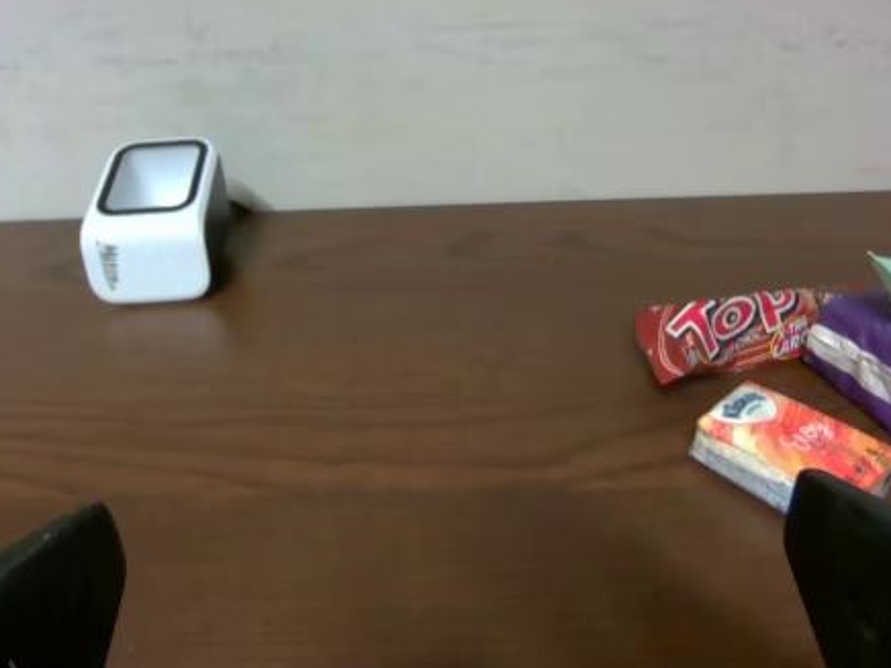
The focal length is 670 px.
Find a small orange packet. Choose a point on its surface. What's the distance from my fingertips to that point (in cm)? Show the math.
Where the fingertips would meet: at (431, 547), depth ≈ 9.5 cm
Small orange packet: at (763, 438), depth ≈ 29.8 cm
Ahead = object depth - fingertip depth = 29.8 - 9.5 = 20.3 cm
Right of the fingertips ≈ 14.9 cm
Down from the fingertips ≈ 2.6 cm
Distance = √(ahead² + right² + down²) = √(20.3² + 14.9² + 2.6²) = 25.3 cm
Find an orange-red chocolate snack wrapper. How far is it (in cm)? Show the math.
Pixel: (706, 336)
Edges: (642, 347), (816, 318)
Size in pixels = √((816 - 642)² + (347 - 318)²) = 176 px
Real size ≈ 10.1 cm
Distance = focal length · real size / size in pixels = 670 · 10.1 / 176 = 38.4 cm
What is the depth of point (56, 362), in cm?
42.4
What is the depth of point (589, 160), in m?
0.585
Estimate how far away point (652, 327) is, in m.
0.368
